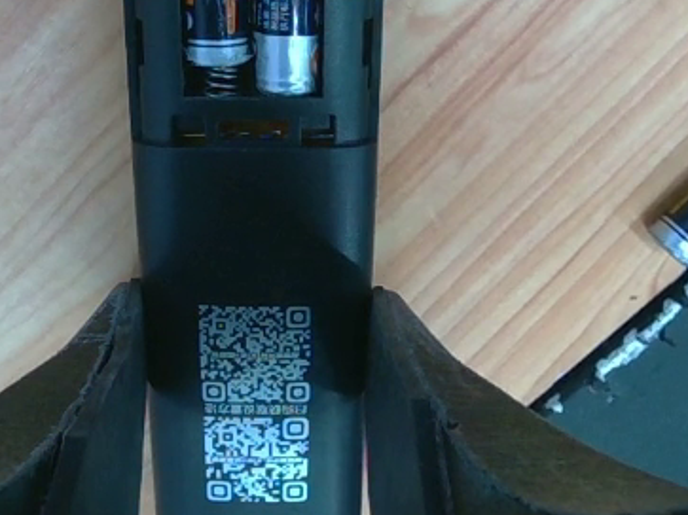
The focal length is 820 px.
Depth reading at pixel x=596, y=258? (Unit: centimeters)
16.3
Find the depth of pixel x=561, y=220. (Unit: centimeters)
15.8
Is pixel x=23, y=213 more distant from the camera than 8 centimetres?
yes
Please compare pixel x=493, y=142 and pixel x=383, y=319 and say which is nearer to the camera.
pixel x=383, y=319
